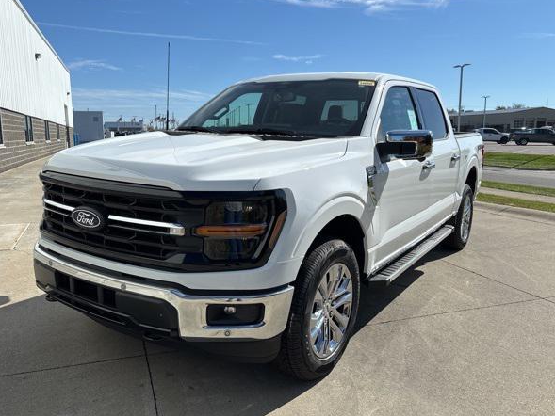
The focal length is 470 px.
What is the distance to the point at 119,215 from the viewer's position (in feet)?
8.28

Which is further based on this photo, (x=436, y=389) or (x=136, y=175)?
(x=436, y=389)

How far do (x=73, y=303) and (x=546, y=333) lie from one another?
11.3ft

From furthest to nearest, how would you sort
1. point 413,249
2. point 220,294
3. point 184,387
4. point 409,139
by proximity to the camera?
1. point 413,249
2. point 409,139
3. point 184,387
4. point 220,294

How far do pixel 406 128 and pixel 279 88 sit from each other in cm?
117

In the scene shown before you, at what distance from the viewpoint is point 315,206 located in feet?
8.58

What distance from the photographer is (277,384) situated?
2915 millimetres

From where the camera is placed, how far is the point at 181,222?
2344 millimetres

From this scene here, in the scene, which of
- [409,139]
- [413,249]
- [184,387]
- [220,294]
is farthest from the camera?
[413,249]

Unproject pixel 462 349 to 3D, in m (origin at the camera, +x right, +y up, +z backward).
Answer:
(1.32, -1.02, -3.43)

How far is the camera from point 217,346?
2.45 metres

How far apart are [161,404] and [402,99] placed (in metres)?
3.15

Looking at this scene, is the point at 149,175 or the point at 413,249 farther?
the point at 413,249

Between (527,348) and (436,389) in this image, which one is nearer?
(436,389)

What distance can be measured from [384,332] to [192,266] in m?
1.93

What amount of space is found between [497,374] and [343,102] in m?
2.21

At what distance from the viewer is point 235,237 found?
234cm

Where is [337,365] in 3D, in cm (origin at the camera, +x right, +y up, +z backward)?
(40, -105, -316)

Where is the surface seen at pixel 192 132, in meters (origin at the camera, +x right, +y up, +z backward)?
(-0.69, 0.62, -3.87)

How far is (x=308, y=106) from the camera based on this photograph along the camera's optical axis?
3855 mm

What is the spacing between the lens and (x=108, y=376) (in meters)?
2.94

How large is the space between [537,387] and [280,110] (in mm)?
2668

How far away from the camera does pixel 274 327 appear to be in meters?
2.47
